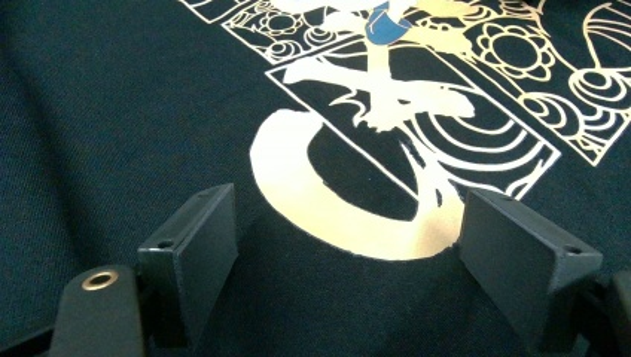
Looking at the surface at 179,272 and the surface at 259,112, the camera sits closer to the surface at 179,272.
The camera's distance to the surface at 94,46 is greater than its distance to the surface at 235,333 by 6.4 cm.
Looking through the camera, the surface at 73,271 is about 8.7 cm away.
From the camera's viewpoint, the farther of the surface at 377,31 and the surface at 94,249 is the surface at 377,31.
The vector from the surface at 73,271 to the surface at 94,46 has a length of 11.9 cm.
